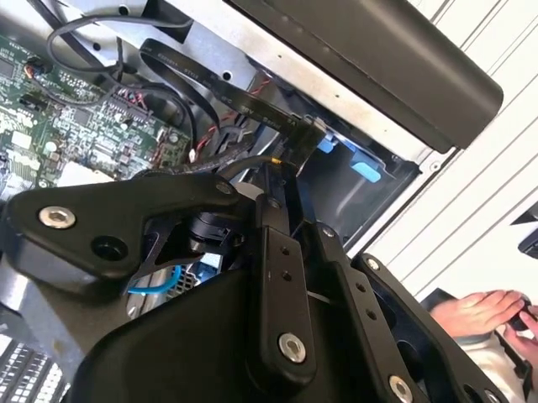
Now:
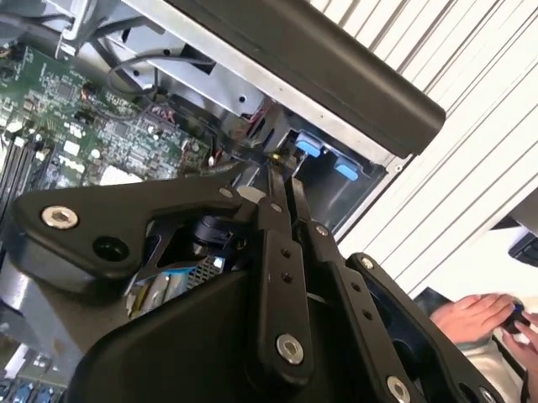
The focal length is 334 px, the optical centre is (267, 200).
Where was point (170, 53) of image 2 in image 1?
[128, 12]
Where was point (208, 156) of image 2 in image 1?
[188, 149]
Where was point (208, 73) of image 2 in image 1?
[182, 40]
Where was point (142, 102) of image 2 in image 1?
[105, 83]
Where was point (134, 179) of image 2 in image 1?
[102, 177]
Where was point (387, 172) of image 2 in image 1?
[420, 172]
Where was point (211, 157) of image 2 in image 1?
[192, 150]
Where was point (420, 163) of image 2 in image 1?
hidden
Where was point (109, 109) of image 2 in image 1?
[65, 92]
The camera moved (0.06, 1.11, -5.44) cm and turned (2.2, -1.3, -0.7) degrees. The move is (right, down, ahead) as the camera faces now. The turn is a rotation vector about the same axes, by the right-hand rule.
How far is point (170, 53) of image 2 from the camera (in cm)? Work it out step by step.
Match in image 1: (128, 12)
Lens distortion: small
Without the rotation = (128, 12) rotated by (-2.2, 1.3, 0.7) degrees = (142, 29)
Disparity in x = 142 - 170 = -28 px
Pixels from centre = 142 - 267 = -125 px
Depth = (focal length * move right - pixels from centre * move ahead) / disparity = (334 * 0.06 - (-125) * (-5.44)) / (-28) = (20.04 - 680) / (-28) = -659.96 / (-28) = 23.6 cm
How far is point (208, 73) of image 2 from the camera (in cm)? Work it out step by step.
Match in image 1: (182, 40)
Lens distortion: small
Without the rotation = (182, 40) rotated by (-2.2, 1.3, 0.7) degrees = (193, 55)
Disparity in y = 55 - 73 = -18 px
Pixels from centre = 55 - 200 = -145 px
Depth = (focal length * move down - pixels from centre * move ahead) / disparity = (334 * 1.11 - (-145) * (-5.44)) / (-18) = (370.74 - 788.8) / (-18) = -418.06 / (-18) = 23.2 cm
